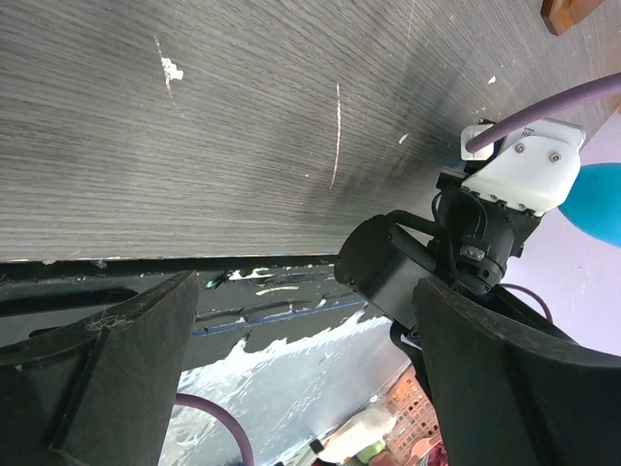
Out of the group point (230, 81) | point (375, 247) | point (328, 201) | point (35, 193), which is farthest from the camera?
point (328, 201)

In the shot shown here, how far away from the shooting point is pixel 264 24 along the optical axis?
0.165 meters

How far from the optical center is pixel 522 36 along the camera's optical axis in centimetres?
30.7

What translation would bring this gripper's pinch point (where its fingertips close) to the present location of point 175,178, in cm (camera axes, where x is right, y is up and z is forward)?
(-6.4, 4.5, 3.6)

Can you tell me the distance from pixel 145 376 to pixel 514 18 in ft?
1.105

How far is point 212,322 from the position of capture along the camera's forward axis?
0.930ft

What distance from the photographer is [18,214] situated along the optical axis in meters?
0.150

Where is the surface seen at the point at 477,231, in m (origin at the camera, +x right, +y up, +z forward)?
(0.126, 0.003, 0.284)

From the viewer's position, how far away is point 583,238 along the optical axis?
73.6 cm

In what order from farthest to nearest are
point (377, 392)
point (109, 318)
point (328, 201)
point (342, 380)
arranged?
point (377, 392)
point (342, 380)
point (328, 201)
point (109, 318)

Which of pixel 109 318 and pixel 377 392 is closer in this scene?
pixel 109 318

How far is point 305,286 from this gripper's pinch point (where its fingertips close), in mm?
195

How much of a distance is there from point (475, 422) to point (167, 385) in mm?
89

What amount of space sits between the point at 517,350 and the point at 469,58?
0.872 ft

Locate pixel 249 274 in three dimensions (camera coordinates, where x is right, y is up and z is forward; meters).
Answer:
(-0.044, -0.028, 0.275)

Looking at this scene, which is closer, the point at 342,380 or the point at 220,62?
the point at 220,62

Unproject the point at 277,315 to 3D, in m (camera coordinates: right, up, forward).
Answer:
(-0.030, -0.071, 0.340)

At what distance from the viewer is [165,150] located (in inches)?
6.81

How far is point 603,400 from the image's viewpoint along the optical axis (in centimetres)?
5.4

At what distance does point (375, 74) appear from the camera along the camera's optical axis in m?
0.227

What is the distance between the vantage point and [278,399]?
1.592 ft

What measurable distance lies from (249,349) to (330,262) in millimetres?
108

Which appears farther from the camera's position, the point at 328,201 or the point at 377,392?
the point at 377,392

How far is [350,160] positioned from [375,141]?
0.080 ft

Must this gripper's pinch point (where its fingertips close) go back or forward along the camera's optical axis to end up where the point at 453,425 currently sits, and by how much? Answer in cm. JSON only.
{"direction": "back", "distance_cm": 4.2}

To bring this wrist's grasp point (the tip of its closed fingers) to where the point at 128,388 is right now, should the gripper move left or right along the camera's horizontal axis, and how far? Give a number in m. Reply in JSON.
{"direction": "left", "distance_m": 0.042}

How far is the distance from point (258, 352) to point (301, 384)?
171 mm
